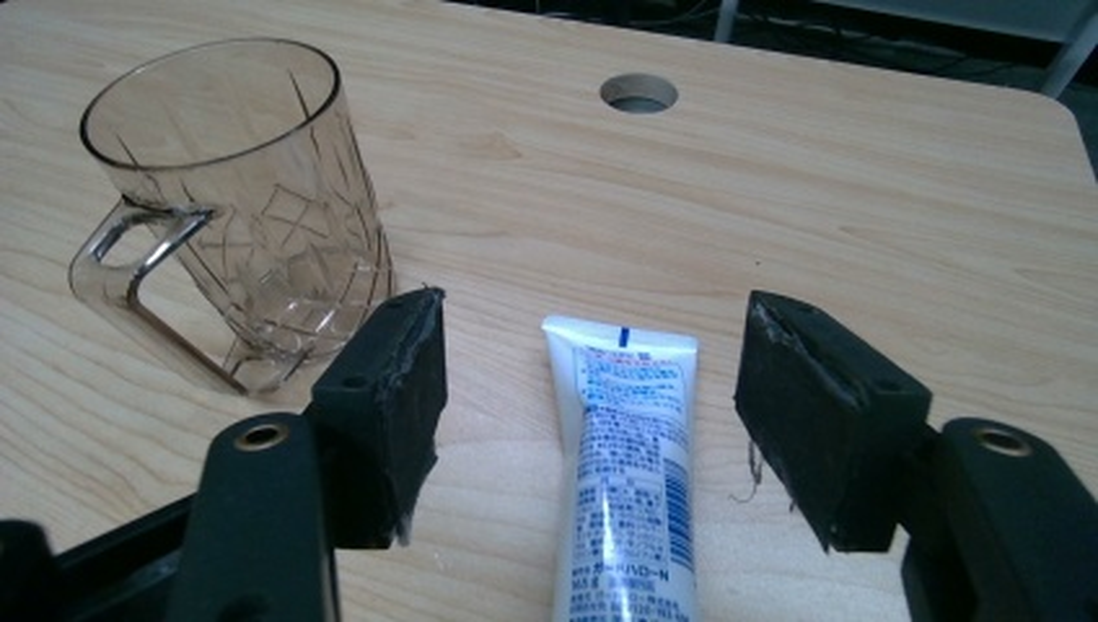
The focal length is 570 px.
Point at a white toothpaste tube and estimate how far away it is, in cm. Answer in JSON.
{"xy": [622, 369], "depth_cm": 20.7}
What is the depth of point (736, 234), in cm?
27.5
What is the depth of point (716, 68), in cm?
37.8
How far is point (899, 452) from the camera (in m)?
0.070
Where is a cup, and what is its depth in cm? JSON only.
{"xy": [218, 136], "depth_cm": 21.4}
